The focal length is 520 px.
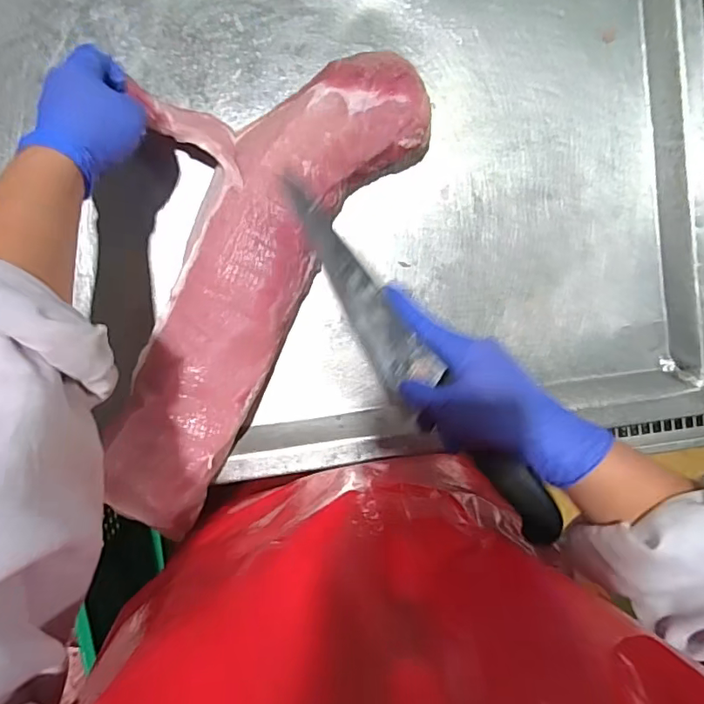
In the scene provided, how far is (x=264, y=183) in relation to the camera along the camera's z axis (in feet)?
1.522

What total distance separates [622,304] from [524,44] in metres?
0.281

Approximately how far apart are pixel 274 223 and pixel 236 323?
0.319ft

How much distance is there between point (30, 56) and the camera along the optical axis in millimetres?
504

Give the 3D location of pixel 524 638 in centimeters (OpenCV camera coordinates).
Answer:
(7.5, 12.5, 22.5)

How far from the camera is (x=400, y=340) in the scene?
0.411 meters

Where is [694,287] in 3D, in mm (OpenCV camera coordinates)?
(347, -65, 524)

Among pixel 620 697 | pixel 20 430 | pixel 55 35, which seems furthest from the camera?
pixel 55 35

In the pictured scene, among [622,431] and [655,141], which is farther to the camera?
[622,431]

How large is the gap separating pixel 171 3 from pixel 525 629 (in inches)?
23.35

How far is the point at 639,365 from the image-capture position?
54.4 centimetres

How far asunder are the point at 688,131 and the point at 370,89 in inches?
12.61

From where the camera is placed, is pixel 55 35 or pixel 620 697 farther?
pixel 55 35

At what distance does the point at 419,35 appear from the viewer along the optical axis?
0.516 meters

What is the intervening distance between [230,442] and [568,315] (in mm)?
366

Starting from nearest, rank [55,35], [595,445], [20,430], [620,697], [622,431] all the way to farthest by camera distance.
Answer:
1. [620,697]
2. [20,430]
3. [595,445]
4. [55,35]
5. [622,431]

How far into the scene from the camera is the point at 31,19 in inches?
19.71

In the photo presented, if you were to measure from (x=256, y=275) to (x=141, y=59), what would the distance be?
250mm

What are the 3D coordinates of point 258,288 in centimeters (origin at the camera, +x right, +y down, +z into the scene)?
(-8.5, -5.7, 47.1)

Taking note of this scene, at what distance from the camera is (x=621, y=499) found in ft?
1.063

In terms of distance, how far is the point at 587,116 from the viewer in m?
0.526

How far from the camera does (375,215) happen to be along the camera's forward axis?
527mm

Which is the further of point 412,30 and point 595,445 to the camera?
point 412,30
